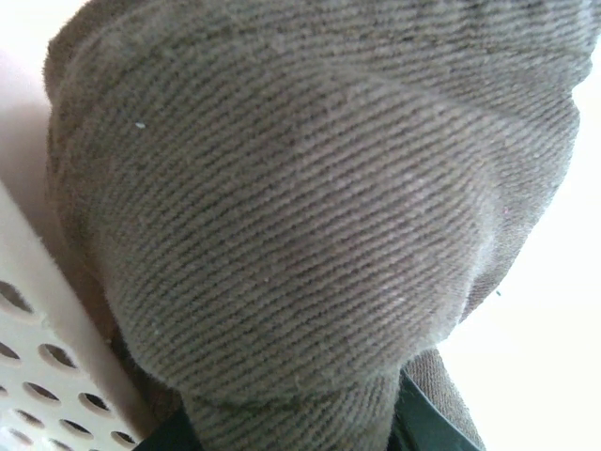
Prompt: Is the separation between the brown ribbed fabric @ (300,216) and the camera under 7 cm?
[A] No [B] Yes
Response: B

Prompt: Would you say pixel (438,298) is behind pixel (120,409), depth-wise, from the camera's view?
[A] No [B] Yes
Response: A

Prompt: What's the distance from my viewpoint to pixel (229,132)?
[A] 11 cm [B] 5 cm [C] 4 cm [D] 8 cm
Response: B

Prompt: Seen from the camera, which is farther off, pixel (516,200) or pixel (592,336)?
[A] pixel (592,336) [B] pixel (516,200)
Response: A

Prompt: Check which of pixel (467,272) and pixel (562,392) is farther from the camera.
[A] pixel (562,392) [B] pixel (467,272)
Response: A

